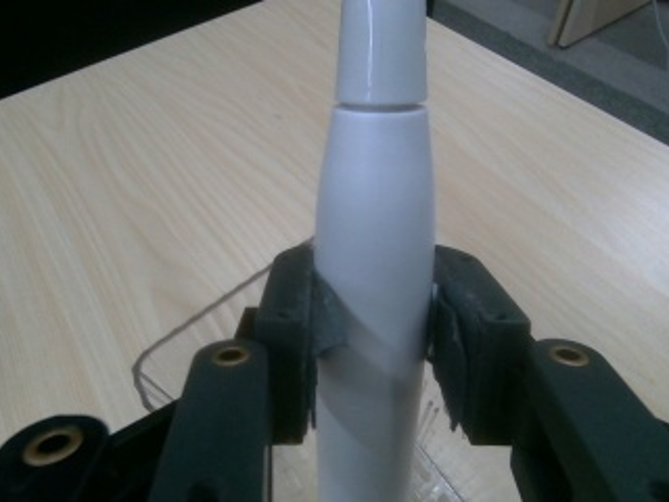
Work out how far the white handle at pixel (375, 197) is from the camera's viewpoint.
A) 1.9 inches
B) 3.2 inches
B) 3.2 inches
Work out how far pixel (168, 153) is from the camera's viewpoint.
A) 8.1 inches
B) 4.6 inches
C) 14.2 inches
C) 14.2 inches
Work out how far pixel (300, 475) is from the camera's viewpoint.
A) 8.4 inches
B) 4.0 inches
A) 8.4 inches
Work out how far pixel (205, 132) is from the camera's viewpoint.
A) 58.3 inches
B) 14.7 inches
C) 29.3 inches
B) 14.7 inches
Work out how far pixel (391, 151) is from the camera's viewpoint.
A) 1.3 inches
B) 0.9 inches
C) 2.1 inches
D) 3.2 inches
D) 3.2 inches
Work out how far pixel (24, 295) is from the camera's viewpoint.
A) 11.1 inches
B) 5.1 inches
A) 11.1 inches
